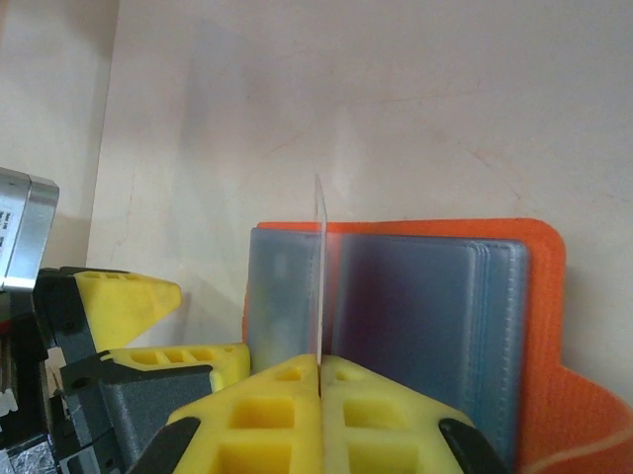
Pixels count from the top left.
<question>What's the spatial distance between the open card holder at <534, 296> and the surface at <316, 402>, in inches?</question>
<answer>2.3 in</answer>
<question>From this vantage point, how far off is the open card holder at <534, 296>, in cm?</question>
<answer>9.0 cm</answer>
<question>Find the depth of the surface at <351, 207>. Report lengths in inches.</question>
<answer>5.9 in</answer>
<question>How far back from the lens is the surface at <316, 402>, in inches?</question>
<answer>2.7 in</answer>
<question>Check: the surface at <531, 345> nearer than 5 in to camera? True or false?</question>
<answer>true</answer>
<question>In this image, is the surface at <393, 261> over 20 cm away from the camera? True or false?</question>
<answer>false</answer>
